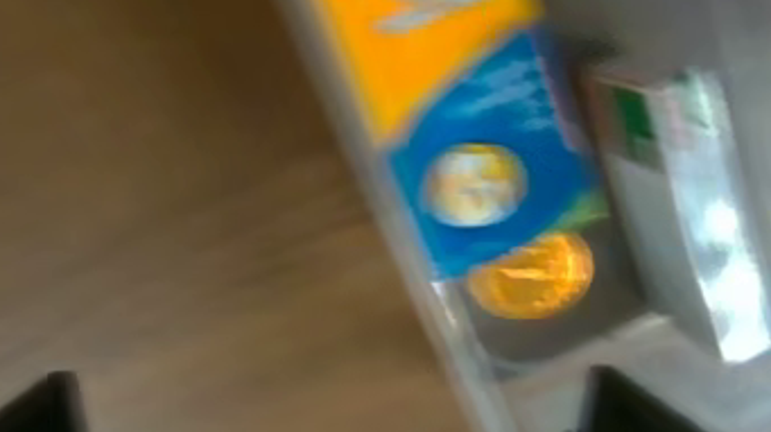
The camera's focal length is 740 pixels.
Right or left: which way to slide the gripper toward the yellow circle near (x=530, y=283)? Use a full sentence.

The yellow circle near (x=530, y=283) is positioned to the gripper's right.

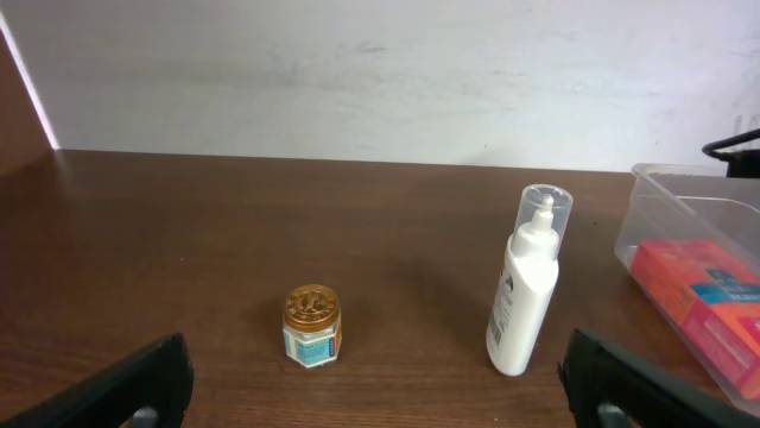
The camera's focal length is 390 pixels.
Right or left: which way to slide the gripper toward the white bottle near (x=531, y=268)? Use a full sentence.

The white bottle near (x=531, y=268) is positioned to the gripper's right.

